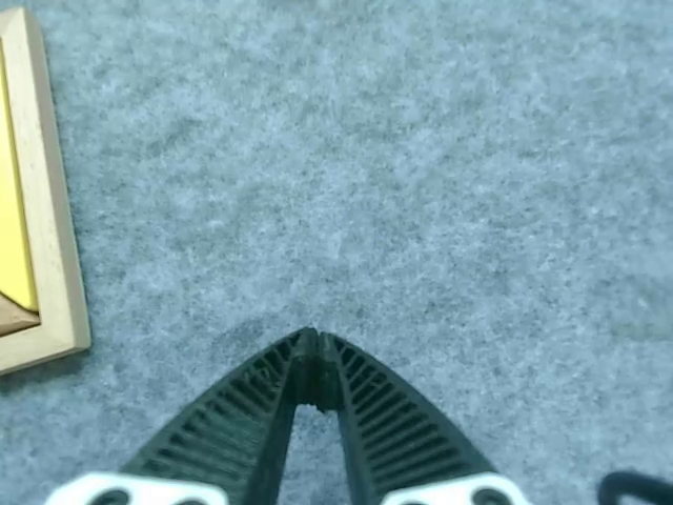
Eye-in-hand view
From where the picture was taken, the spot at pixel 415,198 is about 0.143 m away.
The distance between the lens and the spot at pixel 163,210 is 0.151 m.
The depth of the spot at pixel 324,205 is 0.146 m.
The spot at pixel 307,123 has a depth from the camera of 0.151 m.
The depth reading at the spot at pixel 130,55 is 0.163 m.
